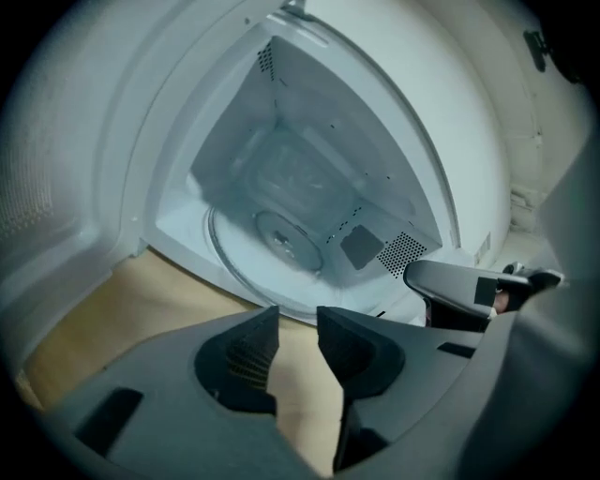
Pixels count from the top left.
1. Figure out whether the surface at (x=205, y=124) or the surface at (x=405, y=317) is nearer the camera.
The surface at (x=205, y=124).
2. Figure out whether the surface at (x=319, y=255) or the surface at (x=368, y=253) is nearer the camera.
The surface at (x=368, y=253).
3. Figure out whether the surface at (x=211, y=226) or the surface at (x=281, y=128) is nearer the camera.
The surface at (x=211, y=226).
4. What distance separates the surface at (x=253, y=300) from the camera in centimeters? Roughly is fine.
14 cm.
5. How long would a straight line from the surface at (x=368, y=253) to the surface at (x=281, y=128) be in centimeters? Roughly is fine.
32 cm.
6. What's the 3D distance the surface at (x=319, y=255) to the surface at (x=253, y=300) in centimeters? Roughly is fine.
22 cm.
